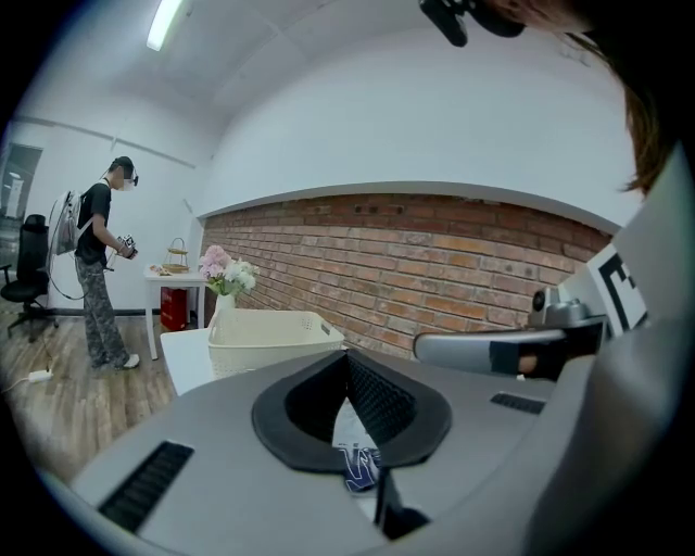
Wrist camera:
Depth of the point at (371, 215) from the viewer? 70.3 centimetres.
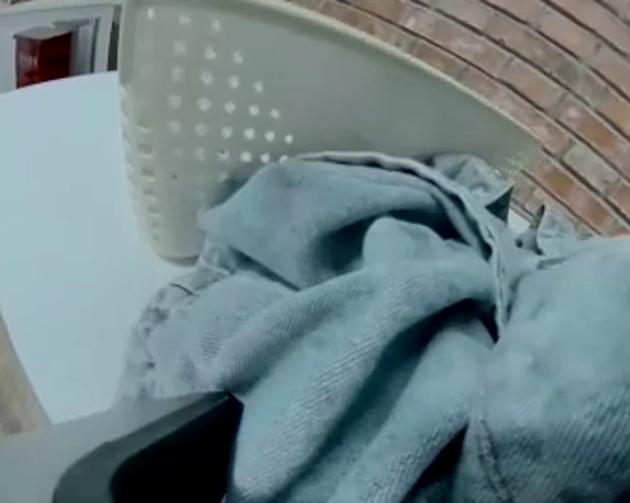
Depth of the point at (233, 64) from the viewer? 10.3 centimetres.
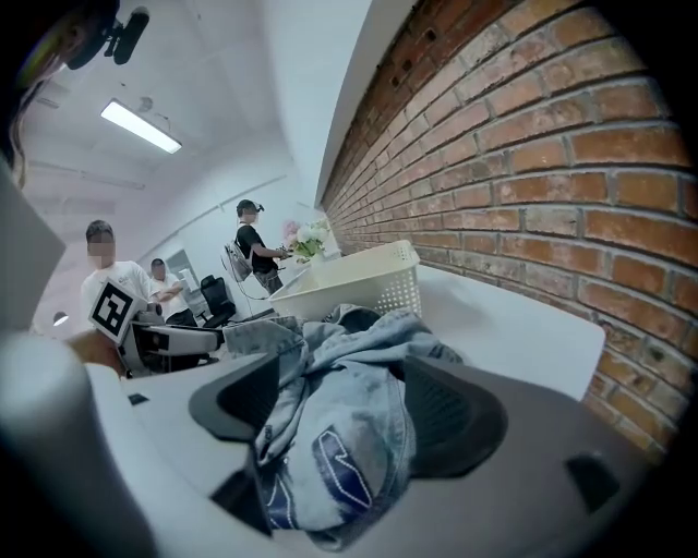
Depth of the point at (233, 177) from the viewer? 216.1 centimetres.
